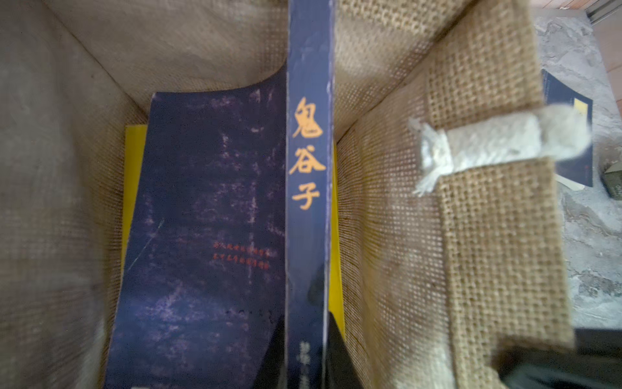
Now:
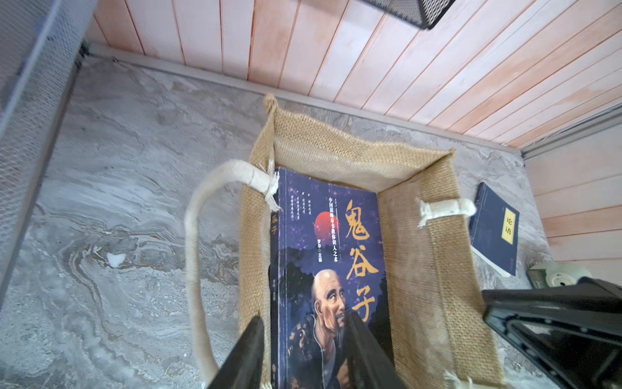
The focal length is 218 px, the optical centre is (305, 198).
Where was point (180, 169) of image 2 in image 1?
hidden
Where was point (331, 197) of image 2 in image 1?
moved
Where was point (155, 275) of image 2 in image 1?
hidden
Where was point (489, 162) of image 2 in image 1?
[548, 38]
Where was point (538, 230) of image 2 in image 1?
[614, 118]
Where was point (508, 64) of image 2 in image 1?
out of view
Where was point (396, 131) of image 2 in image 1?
hidden
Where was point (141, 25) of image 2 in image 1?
out of view
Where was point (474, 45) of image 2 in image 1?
out of view
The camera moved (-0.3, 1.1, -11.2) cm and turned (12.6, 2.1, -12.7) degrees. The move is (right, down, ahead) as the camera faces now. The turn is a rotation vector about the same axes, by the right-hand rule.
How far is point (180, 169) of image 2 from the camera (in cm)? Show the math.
Same point in image 1: hidden, so can't triangulate
Depth by eye ≈ 35.4 cm
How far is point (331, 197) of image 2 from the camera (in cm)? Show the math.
Same point in image 1: it moved, so can't triangulate
Depth by eye ≈ 25.0 cm
